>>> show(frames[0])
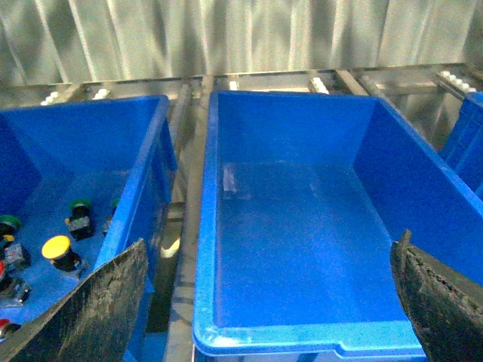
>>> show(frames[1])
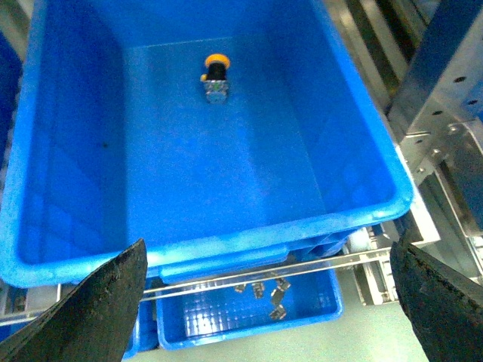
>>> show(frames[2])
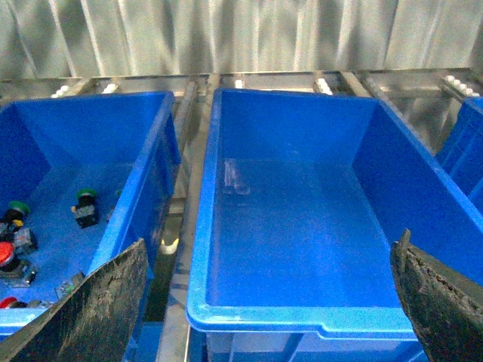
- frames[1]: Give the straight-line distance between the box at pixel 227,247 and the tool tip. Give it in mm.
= 134
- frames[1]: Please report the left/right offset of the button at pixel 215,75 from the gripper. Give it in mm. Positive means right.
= -52
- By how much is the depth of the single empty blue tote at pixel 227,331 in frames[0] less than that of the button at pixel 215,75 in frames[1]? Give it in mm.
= 254
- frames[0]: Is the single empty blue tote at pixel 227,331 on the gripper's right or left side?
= left
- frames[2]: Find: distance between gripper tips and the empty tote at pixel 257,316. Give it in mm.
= 168
